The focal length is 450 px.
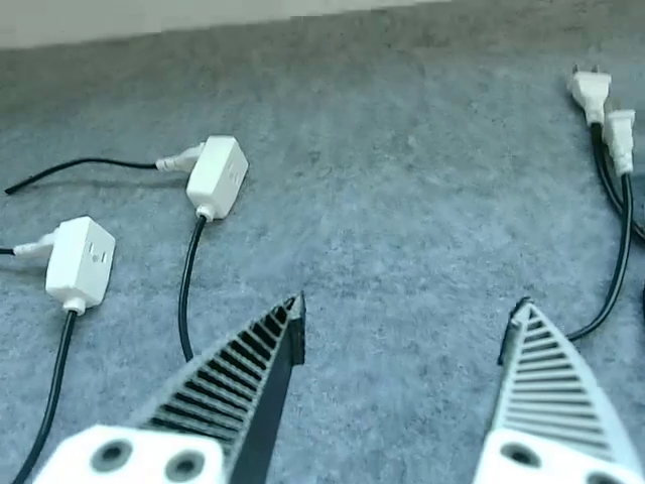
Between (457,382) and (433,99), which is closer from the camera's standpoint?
(457,382)

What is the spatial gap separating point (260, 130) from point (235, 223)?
0.280 ft

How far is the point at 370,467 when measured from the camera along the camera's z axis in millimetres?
195

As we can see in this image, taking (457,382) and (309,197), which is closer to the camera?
(457,382)

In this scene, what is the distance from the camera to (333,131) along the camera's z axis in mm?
321

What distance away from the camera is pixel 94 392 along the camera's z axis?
0.774ft

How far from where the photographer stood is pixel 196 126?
35.0 cm

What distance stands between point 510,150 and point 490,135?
18 mm

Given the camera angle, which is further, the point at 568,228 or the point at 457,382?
the point at 568,228

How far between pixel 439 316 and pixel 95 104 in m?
0.337

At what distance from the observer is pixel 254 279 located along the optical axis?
0.259m

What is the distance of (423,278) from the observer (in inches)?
9.51

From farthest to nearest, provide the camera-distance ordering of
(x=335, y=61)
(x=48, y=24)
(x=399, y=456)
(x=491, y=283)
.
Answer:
(x=48, y=24)
(x=335, y=61)
(x=491, y=283)
(x=399, y=456)

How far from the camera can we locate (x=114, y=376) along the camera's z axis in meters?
0.239

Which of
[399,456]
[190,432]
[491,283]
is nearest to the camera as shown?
[190,432]

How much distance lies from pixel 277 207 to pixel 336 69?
0.143 m

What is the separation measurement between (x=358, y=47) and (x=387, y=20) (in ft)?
0.141

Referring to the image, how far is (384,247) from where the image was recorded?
0.257 metres

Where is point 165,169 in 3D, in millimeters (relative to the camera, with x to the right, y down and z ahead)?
(-105, -49, 308)

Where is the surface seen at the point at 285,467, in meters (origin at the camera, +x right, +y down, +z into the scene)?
(-0.016, 0.099, 0.200)

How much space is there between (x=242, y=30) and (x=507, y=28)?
0.228 meters

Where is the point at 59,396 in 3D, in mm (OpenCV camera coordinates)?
(-136, 81, 238)

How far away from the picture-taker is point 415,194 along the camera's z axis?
0.905 feet
